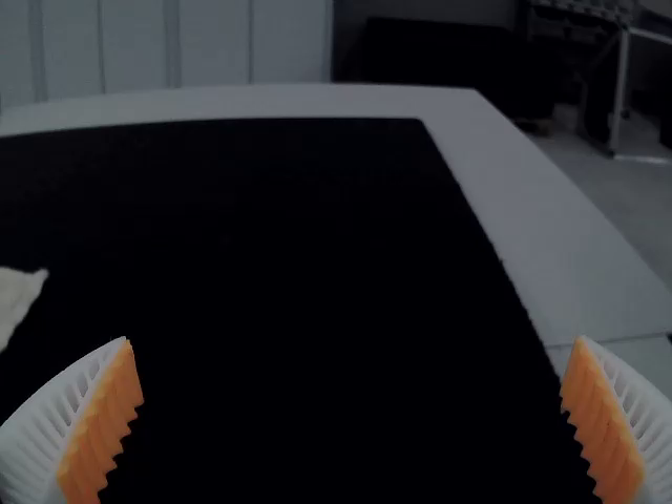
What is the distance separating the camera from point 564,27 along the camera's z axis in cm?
344.1

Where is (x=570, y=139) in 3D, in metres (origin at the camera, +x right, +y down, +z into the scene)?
(1.376, -0.750, 3.210)

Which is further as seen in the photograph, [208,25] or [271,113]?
[208,25]

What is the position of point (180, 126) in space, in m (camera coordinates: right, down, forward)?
(-0.242, -0.201, 0.809)

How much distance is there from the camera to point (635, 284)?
0.522 m

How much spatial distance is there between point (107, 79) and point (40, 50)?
0.577 m

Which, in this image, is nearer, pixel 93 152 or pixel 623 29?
pixel 93 152

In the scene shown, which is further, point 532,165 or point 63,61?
point 63,61

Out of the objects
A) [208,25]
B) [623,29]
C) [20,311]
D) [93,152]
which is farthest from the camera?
[208,25]

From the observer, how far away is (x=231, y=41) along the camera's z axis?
3231mm

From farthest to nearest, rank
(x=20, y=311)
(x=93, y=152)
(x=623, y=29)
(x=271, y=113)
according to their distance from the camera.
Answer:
(x=623, y=29)
(x=271, y=113)
(x=93, y=152)
(x=20, y=311)

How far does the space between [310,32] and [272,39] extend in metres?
0.231

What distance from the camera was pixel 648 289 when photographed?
20.26 inches

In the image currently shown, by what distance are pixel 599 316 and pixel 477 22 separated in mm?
3773

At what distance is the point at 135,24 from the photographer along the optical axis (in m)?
3.100

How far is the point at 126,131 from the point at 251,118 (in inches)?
7.59

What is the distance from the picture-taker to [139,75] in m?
3.289

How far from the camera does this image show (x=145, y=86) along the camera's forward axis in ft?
10.947

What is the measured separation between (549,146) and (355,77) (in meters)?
1.526

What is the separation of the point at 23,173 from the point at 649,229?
2419 millimetres

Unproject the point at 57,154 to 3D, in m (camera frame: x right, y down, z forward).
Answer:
(-0.409, -0.154, 0.721)

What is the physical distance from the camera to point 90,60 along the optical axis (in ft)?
10.465

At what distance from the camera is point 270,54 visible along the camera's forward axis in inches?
129.63
